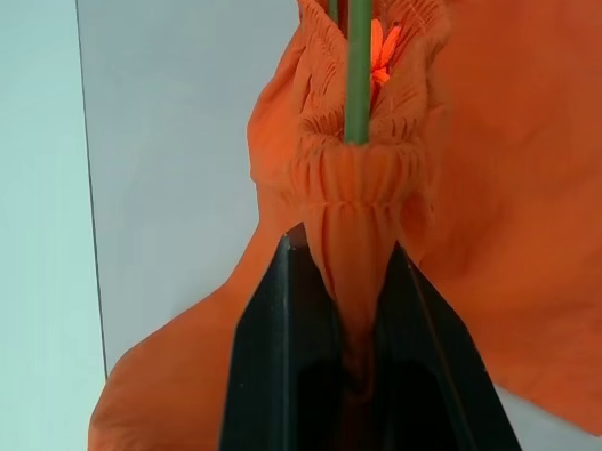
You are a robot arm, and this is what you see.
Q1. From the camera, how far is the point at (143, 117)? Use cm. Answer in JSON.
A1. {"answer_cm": 32.5}

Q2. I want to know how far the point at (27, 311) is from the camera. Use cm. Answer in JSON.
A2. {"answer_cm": 32.2}

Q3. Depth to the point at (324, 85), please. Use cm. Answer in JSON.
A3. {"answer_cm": 9.3}

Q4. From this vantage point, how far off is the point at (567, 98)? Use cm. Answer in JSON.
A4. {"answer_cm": 21.7}

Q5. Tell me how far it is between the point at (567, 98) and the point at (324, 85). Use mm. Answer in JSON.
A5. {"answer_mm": 179}

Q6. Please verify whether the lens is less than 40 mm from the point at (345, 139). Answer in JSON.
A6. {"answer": false}

